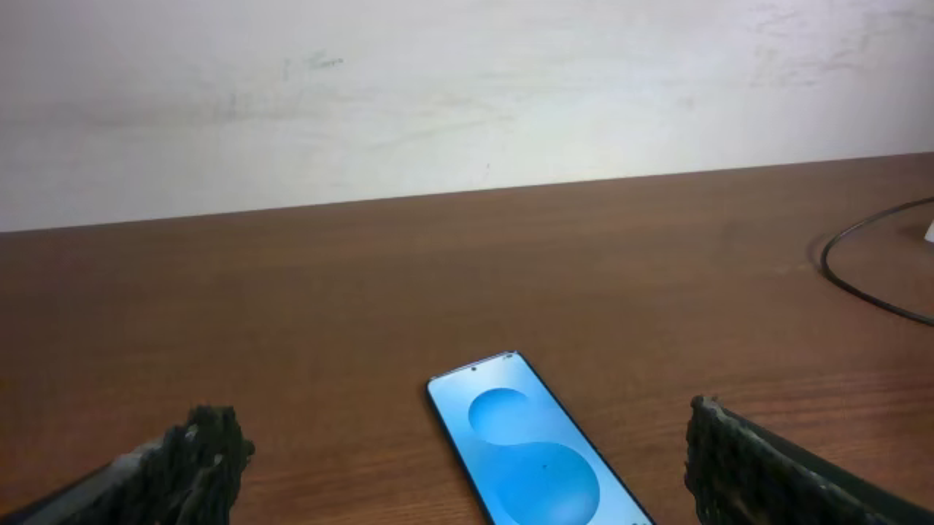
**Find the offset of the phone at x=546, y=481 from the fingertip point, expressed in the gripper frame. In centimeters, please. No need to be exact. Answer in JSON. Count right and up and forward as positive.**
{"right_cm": 4, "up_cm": -15, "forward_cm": 11}

